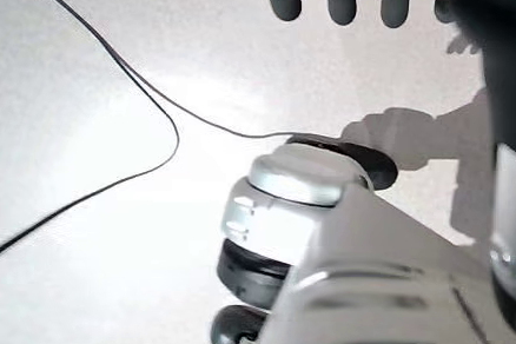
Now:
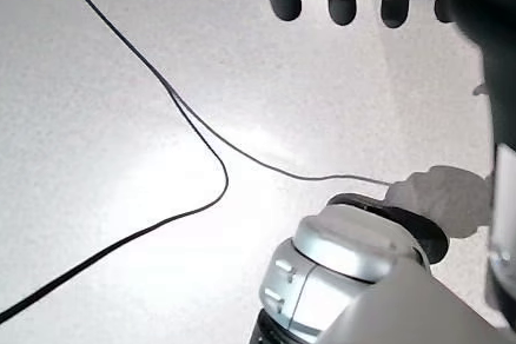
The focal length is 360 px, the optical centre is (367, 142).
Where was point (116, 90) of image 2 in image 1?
[46, 44]
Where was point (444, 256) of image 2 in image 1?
[393, 183]
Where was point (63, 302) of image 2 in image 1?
[28, 259]
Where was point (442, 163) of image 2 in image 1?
[396, 105]
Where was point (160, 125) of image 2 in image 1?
[101, 79]
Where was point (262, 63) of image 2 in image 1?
[202, 8]
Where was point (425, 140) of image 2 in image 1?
[375, 81]
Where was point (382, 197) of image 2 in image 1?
[336, 135]
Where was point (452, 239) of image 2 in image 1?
[403, 171]
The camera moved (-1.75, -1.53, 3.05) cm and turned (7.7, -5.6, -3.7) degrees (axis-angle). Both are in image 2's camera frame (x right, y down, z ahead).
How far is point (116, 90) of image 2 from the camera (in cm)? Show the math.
In image 1: (46, 44)
Lens distortion: too large to triangulate
Estimated depth ~ 62.4 cm
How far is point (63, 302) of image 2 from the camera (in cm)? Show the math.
In image 1: (28, 259)
Lens distortion: too large to triangulate
Estimated depth ~ 54.2 cm
